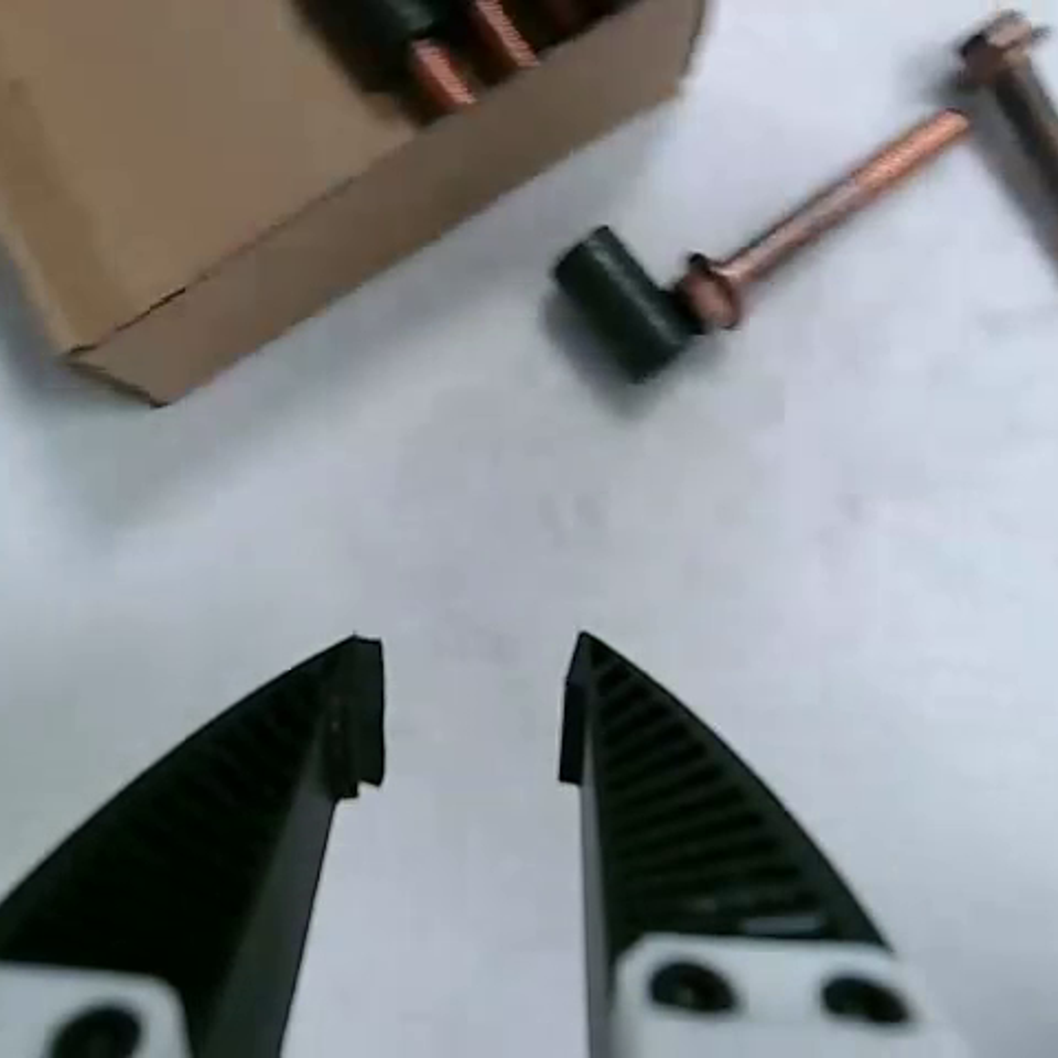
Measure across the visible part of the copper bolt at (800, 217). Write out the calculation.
Real size ≈ 6.2 cm
Endpoints: (691, 309), (906, 130)
Apparent size = sqrt((906 - 691)^2 + (309 - 130)^2) = 280 px
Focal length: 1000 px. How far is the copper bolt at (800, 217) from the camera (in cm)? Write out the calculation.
Depth = focal length * real size / apparent size = 1000 * 6.2 / 280 = 22.1 cm
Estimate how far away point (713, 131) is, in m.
0.22
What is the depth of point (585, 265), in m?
0.21
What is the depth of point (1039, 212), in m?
0.21
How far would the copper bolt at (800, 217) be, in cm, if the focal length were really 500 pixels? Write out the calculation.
Depth = focal length * real size / apparent size = 500 * 6.2 / 280 = 11.1 cm
